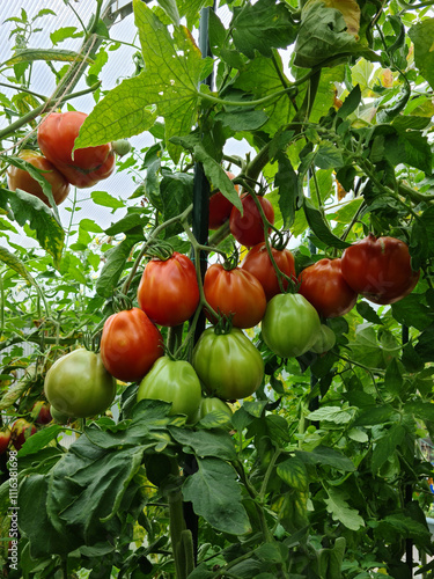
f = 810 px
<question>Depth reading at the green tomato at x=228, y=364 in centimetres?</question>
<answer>80</answer>
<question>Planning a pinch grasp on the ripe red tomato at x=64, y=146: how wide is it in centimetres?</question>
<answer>7</answer>
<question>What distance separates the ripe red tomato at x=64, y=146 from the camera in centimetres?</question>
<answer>91</answer>
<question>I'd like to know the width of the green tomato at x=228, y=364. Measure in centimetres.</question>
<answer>8</answer>
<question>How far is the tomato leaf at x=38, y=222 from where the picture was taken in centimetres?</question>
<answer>87</answer>
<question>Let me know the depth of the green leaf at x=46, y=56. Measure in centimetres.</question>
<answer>90</answer>
